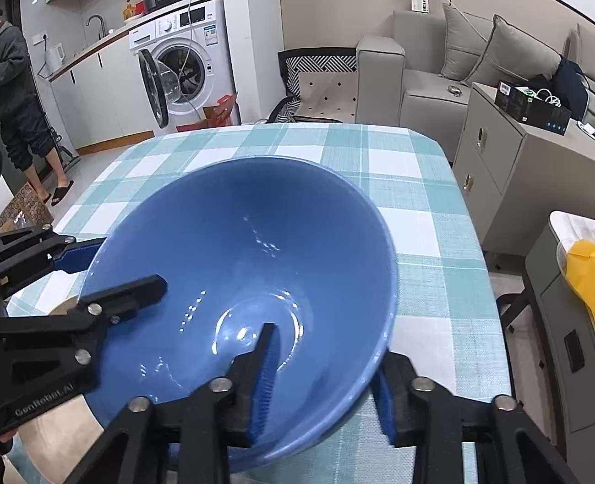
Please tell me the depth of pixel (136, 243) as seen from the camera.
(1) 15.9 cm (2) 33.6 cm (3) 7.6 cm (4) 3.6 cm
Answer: (1) 15.9 cm
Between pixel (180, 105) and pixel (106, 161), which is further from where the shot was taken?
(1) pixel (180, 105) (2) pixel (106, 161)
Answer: (2) pixel (106, 161)
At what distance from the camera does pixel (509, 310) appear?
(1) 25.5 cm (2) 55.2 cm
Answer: (2) 55.2 cm
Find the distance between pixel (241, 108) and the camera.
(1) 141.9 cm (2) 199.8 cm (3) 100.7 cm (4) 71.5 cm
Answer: (1) 141.9 cm
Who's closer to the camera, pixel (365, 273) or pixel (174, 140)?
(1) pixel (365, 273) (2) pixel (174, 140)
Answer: (1) pixel (365, 273)
